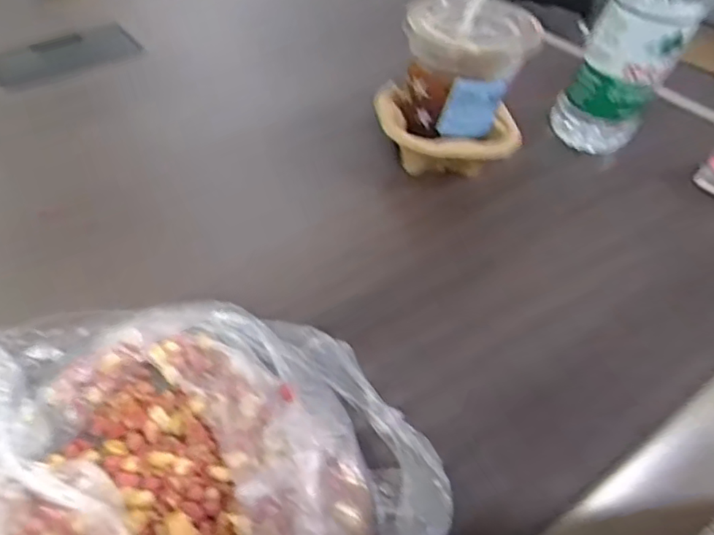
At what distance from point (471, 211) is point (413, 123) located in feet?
0.29

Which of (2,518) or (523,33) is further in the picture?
(523,33)

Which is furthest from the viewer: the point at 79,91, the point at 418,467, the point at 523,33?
the point at 79,91

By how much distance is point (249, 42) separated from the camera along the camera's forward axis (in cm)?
101.2

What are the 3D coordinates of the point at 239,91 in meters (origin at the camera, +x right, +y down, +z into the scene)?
(-0.226, -0.335, 1.062)

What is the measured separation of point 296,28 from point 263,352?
31.40 inches

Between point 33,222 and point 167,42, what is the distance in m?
0.39

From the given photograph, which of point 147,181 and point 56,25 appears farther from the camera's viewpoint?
point 147,181

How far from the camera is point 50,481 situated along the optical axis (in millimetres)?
262

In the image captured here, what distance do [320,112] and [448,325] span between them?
0.72 meters

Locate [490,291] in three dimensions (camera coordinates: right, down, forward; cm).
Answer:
(8.2, 1.5, 40.9)

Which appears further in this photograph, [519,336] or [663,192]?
[663,192]

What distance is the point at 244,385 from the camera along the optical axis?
1.069ft

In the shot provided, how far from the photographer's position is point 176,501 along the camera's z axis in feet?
0.93

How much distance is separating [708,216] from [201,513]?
19.39 inches

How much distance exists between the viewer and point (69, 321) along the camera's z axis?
34.3cm

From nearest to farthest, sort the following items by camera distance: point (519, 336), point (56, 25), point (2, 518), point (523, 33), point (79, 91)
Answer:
point (2, 518) → point (519, 336) → point (523, 33) → point (56, 25) → point (79, 91)

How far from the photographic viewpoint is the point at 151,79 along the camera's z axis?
92.1 centimetres

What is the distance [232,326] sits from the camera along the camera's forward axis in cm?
35.7

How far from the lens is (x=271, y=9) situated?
977 mm

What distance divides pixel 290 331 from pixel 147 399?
0.319 ft

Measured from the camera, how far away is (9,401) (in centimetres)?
28.9

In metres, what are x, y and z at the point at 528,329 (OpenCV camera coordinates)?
(0.104, 0.039, 0.405)
